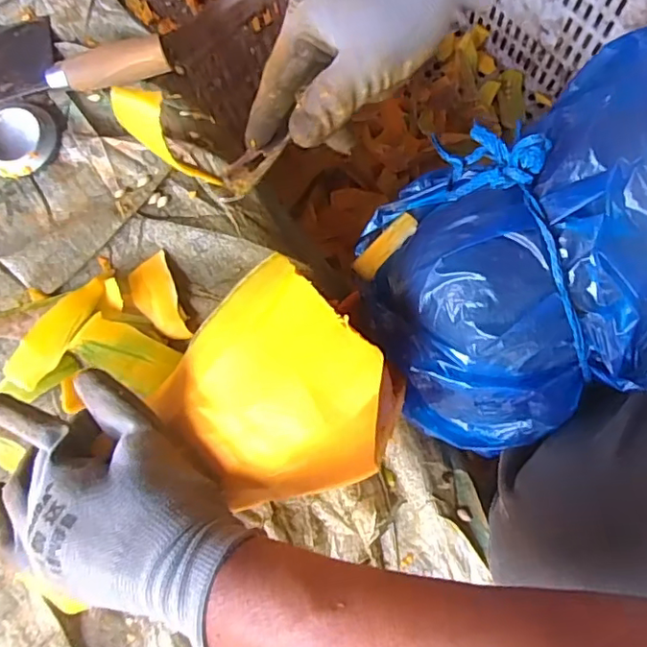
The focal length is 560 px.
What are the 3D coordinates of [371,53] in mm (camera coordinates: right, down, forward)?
(27, -148, 295)

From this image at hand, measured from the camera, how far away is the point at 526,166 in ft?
1.015

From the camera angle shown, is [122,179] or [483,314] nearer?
[483,314]

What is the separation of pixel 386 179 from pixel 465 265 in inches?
18.50

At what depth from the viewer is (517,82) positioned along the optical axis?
2.651 feet

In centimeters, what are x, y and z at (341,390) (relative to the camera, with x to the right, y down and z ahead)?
(1.1, 3.5, 30.8)

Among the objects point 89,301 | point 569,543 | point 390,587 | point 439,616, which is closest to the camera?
point 439,616

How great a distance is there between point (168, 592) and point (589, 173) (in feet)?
1.011

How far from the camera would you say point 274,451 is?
317 millimetres

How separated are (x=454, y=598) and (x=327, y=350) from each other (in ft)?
0.428

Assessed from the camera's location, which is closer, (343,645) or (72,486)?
(343,645)

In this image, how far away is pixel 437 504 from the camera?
0.413 m

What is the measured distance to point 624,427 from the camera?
32.0cm

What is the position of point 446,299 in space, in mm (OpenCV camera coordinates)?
(70, -14, 312)

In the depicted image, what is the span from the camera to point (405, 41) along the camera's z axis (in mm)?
295

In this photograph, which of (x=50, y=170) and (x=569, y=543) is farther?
(x=50, y=170)

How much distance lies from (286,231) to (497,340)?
23.1cm

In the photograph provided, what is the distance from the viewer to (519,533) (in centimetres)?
30.9

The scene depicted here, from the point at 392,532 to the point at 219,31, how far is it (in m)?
0.529

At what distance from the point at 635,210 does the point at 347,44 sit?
18.0 centimetres

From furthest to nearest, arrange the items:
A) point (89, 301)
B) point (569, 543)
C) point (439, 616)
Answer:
point (89, 301) → point (569, 543) → point (439, 616)

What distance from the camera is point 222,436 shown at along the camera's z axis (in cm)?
32.7

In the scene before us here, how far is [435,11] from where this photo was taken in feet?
0.957
